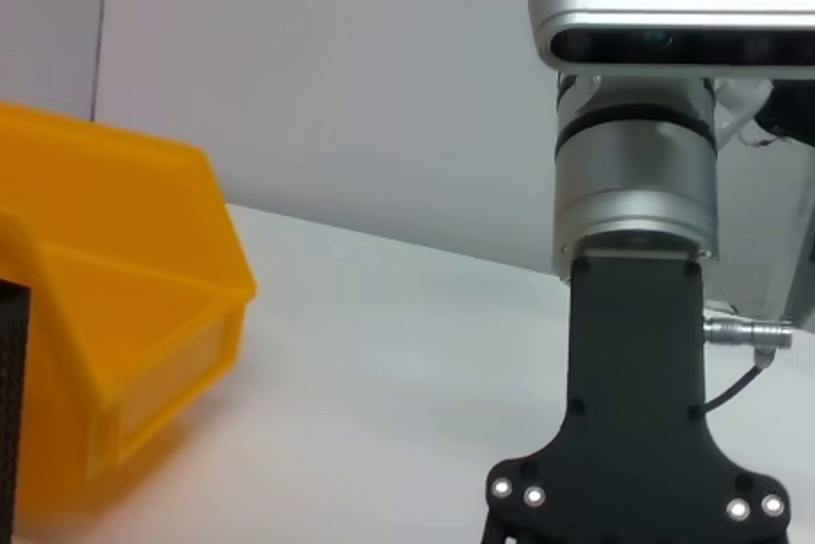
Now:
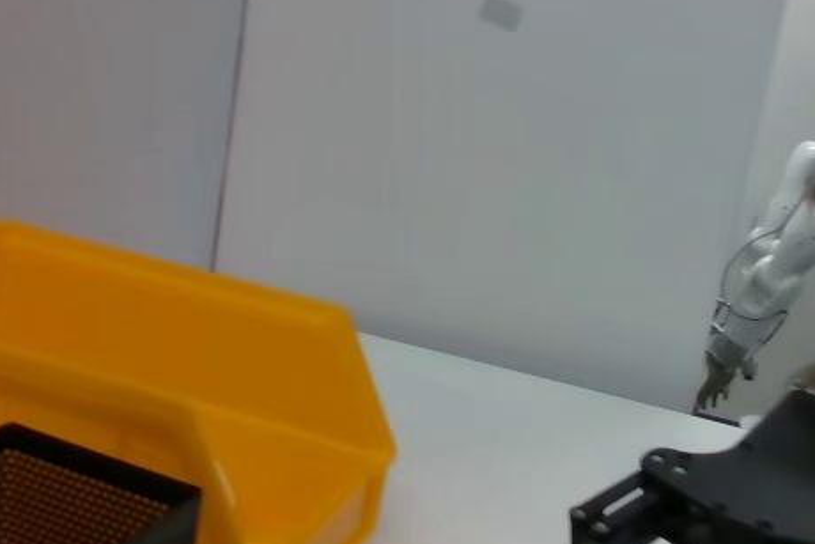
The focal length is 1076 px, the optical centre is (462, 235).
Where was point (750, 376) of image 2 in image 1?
hidden
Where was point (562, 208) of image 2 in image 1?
[439, 78]
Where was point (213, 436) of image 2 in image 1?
[69, 278]
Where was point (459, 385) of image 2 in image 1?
[336, 251]
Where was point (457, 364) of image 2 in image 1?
[336, 232]
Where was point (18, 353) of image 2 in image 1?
out of view
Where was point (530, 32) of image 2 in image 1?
out of view
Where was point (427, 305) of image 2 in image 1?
[307, 177]
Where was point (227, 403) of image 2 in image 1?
[82, 245]
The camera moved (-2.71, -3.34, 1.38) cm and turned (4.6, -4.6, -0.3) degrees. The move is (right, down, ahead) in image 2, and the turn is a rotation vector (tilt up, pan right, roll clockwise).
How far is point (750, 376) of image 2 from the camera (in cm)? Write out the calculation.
In image 1: hidden, so can't triangulate
Depth ≈ 208.5 cm
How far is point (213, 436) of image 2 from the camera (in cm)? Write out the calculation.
In image 1: (69, 278)
Lens distortion: small
Without the rotation = (69, 278) rotated by (-4.6, 4.6, 0.3) degrees = (162, 361)
Disparity in y = 361 - 436 = -75 px
Pixels from centre = 361 - 235 = 126 px
Depth = (focal length * move down - pixels from centre * move ahead) / disparity = (1076 * (-3.34) - 126 * 1.38) / (-75) = (-3593.84 - 173.88) / (-75) = -3767.72 / (-75) = 50.2 cm
